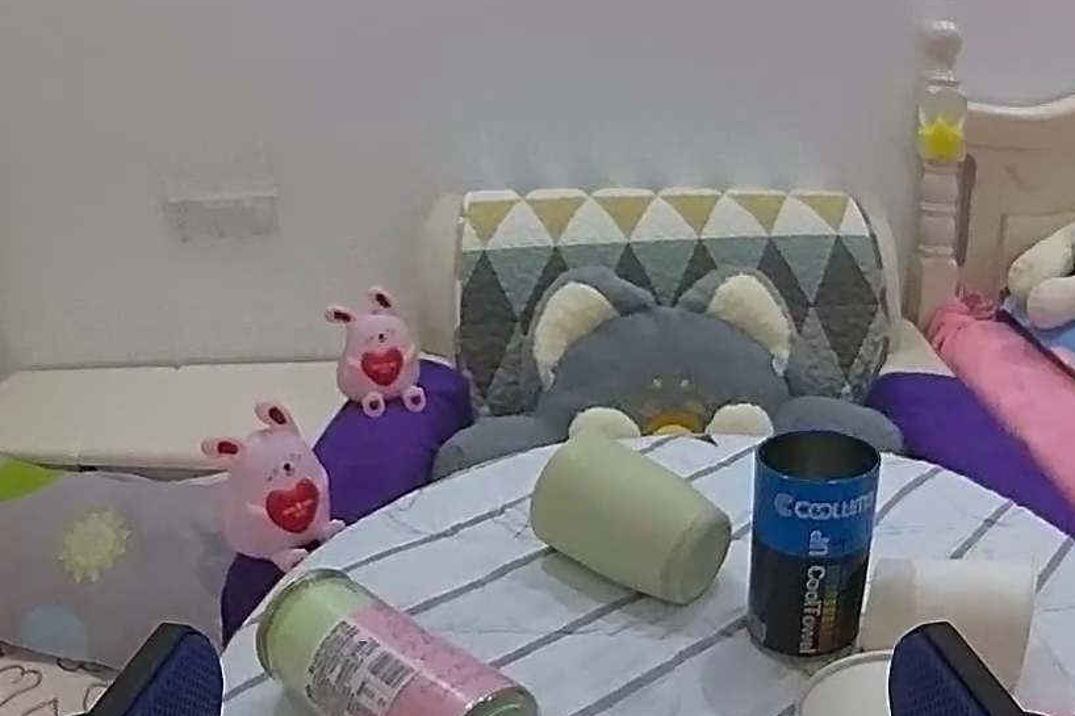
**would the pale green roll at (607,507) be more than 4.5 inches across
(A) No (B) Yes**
A

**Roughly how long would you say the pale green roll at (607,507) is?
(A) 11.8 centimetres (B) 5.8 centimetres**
A

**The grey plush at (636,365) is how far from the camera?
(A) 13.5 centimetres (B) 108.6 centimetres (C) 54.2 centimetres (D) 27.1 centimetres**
B

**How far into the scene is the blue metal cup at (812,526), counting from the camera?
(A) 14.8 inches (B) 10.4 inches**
A

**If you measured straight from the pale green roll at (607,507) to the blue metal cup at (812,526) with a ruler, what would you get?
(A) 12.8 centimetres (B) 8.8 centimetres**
A

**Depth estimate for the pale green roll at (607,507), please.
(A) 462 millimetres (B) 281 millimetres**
A

